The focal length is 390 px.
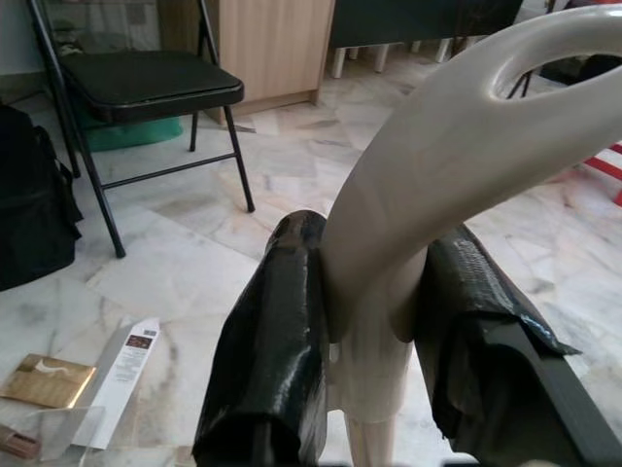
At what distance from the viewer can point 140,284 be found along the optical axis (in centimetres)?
94.9

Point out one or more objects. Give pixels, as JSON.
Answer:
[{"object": "cream dustpan handle", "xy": [457, 176]}]

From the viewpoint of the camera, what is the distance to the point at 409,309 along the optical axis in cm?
7.2

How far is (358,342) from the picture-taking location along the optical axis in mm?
78

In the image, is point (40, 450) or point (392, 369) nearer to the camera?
point (392, 369)

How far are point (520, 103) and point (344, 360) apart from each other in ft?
0.202

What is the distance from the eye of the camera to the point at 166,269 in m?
0.996

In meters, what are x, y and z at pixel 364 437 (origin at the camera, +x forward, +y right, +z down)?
(0.119, 0.016, 0.063)

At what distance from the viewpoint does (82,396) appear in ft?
2.410

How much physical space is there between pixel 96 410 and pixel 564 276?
1317mm

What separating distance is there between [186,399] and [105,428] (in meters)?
0.145

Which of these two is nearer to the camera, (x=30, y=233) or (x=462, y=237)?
(x=462, y=237)

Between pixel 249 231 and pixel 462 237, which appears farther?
pixel 249 231

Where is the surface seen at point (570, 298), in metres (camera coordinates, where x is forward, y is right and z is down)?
(1.171, 0.778, 0.207)

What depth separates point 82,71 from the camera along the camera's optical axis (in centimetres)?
90.6

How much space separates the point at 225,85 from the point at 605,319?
1240 millimetres

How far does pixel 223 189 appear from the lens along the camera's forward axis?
1274mm

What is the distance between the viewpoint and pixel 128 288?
3.074 feet
